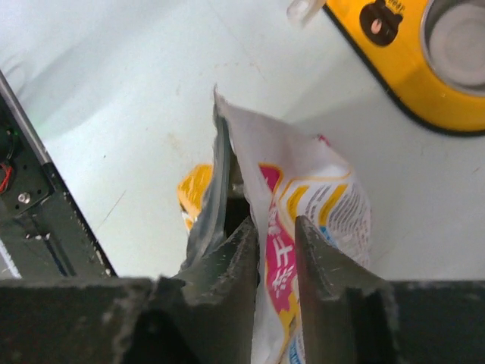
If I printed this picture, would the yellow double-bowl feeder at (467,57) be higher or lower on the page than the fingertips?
higher
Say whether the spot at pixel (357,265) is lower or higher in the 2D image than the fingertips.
lower
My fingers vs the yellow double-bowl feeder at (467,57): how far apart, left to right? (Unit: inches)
right: 8.9 inches
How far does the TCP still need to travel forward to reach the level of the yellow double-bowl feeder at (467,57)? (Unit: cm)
~27.8 centimetres
